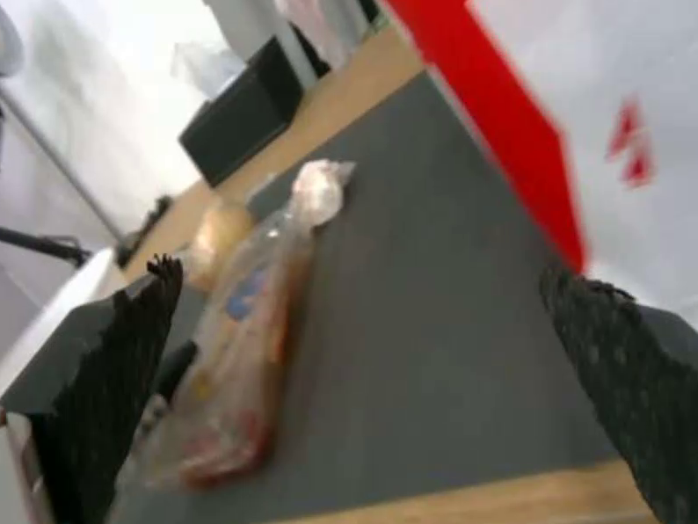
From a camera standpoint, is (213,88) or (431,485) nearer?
(431,485)

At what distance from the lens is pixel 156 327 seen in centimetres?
10.2

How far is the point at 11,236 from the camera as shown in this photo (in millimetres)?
898

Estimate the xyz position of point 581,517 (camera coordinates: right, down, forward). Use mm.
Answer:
(88, 73, 165)

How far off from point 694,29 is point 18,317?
1543mm

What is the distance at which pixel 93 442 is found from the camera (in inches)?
2.99

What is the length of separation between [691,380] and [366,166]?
1.256 ft

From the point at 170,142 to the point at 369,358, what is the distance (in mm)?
835

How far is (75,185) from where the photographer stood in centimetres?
106.8

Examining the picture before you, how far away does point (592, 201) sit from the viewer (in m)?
0.16

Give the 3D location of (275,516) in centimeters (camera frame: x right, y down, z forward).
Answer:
(-4.4, 11.4, 25.0)

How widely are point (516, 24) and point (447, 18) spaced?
29mm

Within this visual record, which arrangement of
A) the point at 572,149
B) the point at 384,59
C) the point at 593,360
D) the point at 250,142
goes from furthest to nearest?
the point at 250,142 > the point at 384,59 > the point at 572,149 > the point at 593,360

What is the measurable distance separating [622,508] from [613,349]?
0.09 metres

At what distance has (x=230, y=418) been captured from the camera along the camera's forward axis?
264 millimetres

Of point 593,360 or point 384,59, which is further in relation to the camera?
point 384,59

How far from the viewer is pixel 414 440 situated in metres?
0.23

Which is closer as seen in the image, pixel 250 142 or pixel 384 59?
pixel 384 59

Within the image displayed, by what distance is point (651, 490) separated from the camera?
8.7 centimetres

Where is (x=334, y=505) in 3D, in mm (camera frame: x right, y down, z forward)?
(-8, 99, 231)

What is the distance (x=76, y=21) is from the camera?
854 mm

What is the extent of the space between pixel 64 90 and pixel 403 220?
0.96 m

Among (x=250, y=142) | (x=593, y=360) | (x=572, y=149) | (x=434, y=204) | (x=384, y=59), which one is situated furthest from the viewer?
(x=250, y=142)
